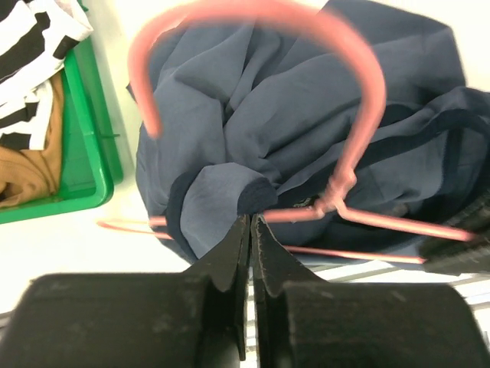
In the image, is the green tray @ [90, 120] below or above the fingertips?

above

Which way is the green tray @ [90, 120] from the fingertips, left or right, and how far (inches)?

left: 5.4 inches

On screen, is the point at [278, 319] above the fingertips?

no

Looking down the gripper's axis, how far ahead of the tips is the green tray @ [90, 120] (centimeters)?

approx. 12.2 centimeters

